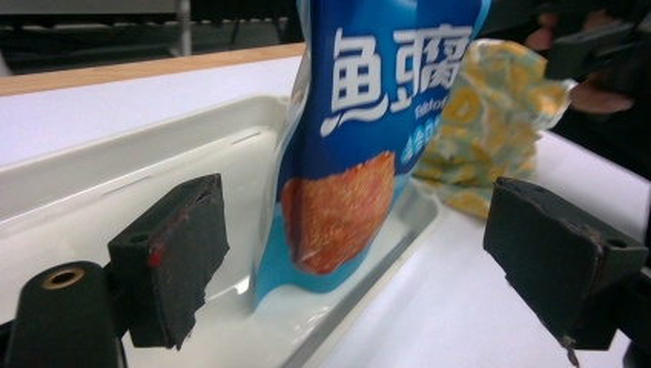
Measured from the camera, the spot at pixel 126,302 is 0.06 meters away.
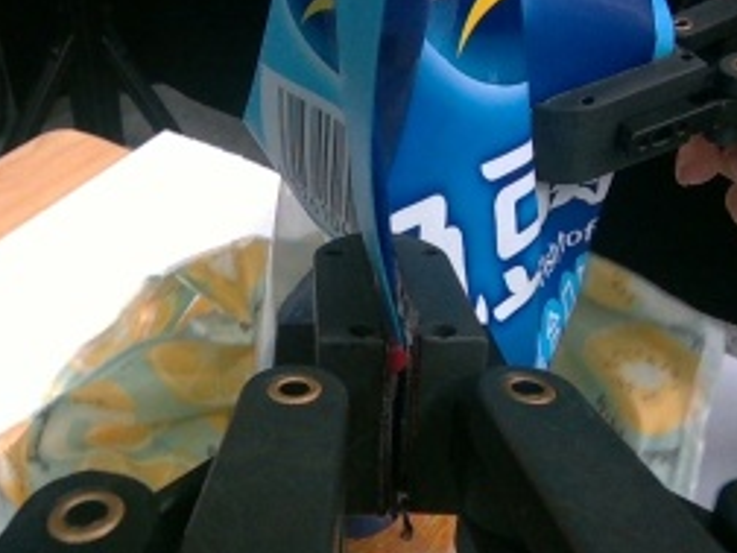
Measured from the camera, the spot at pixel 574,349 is 0.27 meters away.
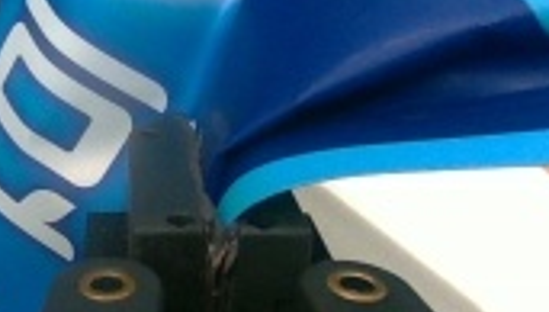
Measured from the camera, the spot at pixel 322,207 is 0.29 meters away.
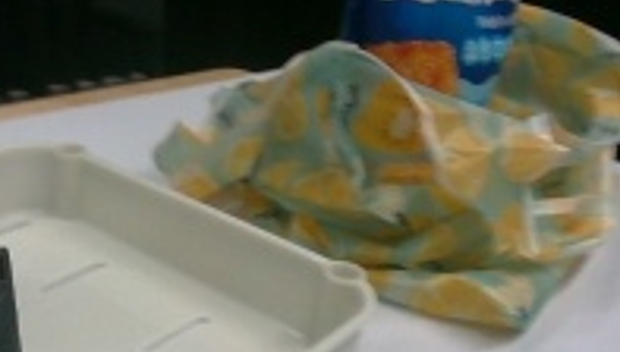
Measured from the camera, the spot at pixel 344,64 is 0.30 meters away.
